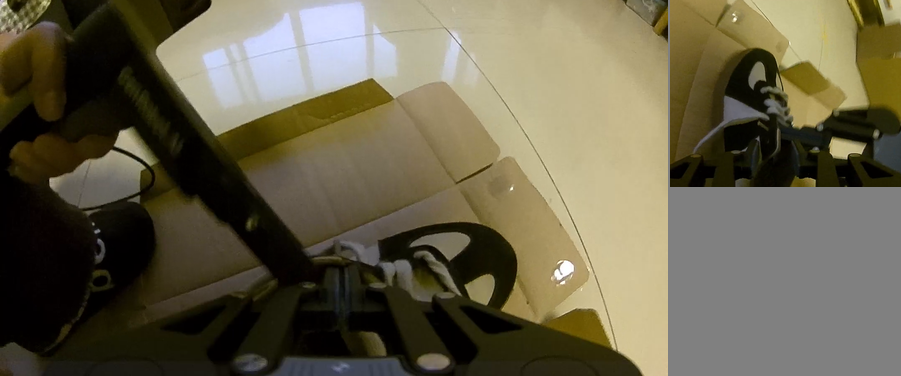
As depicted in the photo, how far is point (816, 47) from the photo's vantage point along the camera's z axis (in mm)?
538

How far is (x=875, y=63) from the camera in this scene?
36.21 inches

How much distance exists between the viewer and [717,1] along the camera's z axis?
0.778 ft

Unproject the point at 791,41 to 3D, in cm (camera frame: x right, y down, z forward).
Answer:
(1.6, -12.4, 42.2)

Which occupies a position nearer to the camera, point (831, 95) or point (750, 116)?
point (750, 116)

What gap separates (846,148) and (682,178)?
70.0cm

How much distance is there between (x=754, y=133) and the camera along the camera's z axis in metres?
0.193

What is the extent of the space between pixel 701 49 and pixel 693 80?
0.143 feet

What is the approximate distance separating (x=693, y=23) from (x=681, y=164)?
0.198 metres

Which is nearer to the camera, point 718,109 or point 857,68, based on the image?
point 718,109

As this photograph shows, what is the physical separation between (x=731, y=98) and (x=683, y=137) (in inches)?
2.92

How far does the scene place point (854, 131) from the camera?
0.613ft

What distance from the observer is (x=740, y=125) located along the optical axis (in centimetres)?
19.6

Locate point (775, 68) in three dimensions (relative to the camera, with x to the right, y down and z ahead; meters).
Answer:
(-0.014, -0.036, 0.269)

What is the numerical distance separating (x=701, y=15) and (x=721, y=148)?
184mm

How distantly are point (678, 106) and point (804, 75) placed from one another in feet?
0.810

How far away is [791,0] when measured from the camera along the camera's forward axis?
0.458m

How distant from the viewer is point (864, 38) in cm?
107.6

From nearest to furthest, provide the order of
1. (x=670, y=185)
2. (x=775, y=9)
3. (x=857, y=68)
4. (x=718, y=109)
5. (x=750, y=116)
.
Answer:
(x=670, y=185)
(x=750, y=116)
(x=718, y=109)
(x=775, y=9)
(x=857, y=68)

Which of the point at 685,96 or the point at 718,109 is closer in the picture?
the point at 685,96

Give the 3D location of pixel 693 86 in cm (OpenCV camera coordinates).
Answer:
(-11.2, -0.9, 20.6)

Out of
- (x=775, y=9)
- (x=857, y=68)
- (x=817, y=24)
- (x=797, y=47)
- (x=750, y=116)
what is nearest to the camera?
(x=750, y=116)

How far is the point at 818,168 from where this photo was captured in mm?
81
